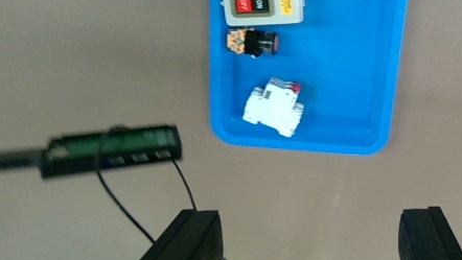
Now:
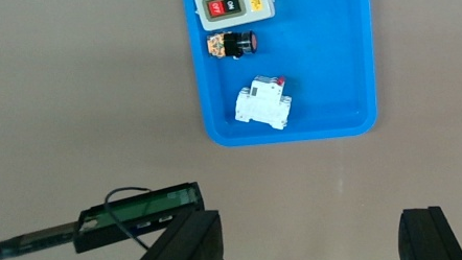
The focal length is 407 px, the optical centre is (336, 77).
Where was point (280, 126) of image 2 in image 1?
[288, 134]
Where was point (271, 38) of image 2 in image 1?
[293, 41]
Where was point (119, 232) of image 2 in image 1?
moved
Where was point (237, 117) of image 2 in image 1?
[245, 117]
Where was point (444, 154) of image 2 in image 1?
[447, 186]
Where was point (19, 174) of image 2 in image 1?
[10, 133]
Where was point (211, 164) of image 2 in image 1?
[210, 156]
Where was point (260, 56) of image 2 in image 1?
[279, 58]
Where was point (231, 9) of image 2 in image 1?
[259, 9]
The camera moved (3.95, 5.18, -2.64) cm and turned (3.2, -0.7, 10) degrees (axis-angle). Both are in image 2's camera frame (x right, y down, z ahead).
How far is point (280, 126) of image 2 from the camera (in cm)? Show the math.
Same point in image 1: (288, 134)
Lens distortion: small
Corrected for the turn = (288, 134) rotated by (-3.2, 0.7, -10) degrees = (305, 164)
Parallax in y = 164 - 126 = 38 px
Pixels from centre = 164 - 77 = 87 px
Depth = (focal length × move down - pixels from centre × move ahead) / parallax = (407 × 5.18 - 87 × (-2.64)) / 38 = (2108.26 - (-229.68)) / 38 = 2337.94 / 38 = 61.5 cm
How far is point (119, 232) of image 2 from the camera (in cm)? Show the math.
Same point in image 1: it moved, so can't triangulate
Depth ≈ 42.4 cm
